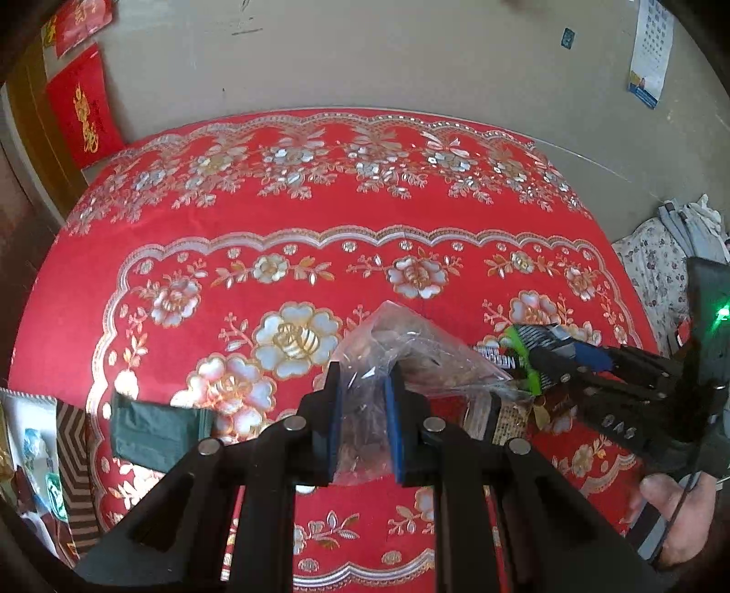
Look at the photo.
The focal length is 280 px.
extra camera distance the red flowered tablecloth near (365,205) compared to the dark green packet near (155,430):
12.9 cm
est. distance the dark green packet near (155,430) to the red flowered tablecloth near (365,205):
25.9 cm
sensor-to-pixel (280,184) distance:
26.9 cm
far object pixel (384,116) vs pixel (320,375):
Pixel (384,116)
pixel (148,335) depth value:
17.3 cm
